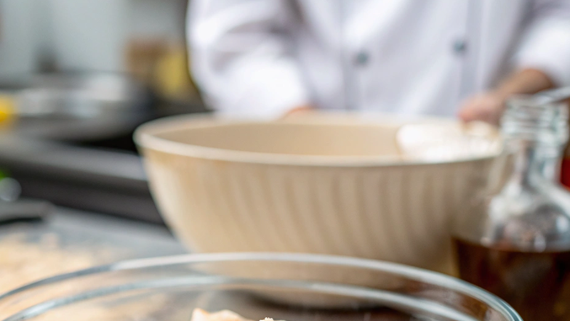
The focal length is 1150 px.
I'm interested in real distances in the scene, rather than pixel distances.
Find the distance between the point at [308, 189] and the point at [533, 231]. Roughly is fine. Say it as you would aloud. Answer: six inches
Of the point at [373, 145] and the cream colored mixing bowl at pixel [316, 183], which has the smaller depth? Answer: the cream colored mixing bowl at pixel [316, 183]
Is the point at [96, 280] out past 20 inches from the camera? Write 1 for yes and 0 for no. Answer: 1
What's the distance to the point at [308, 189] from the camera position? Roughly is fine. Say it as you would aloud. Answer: thirty-one inches
